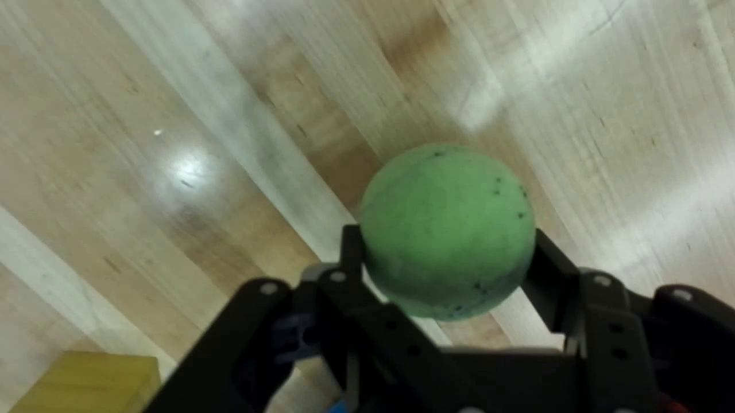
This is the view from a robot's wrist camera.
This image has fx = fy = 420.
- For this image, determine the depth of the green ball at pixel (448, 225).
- It's 5 in away.
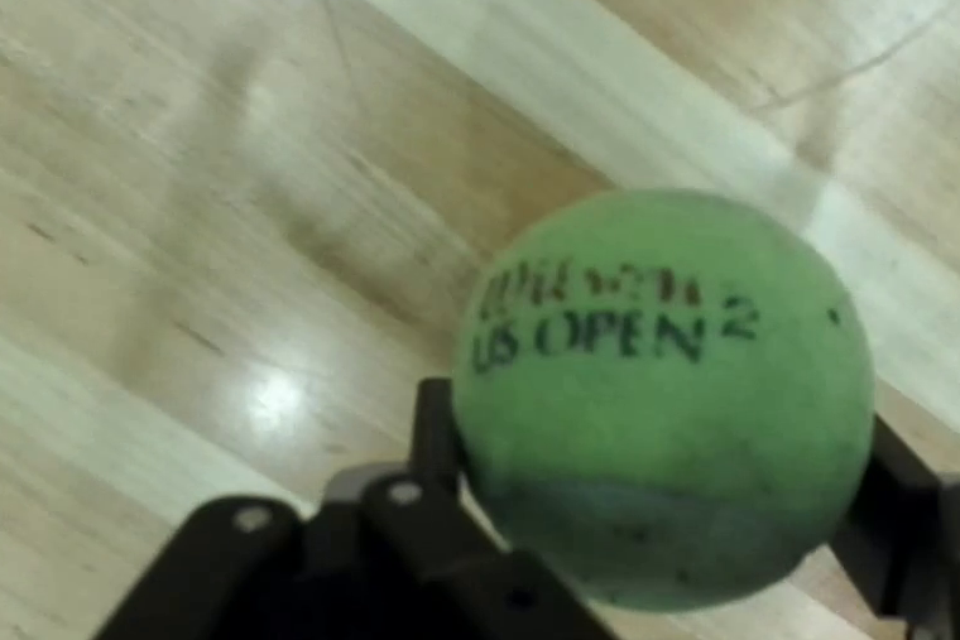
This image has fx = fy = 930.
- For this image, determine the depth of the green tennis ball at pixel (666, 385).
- It's 5 in away.
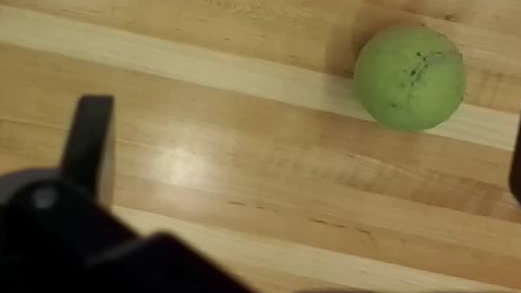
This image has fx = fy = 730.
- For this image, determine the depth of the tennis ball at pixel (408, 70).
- It's 17 in away.
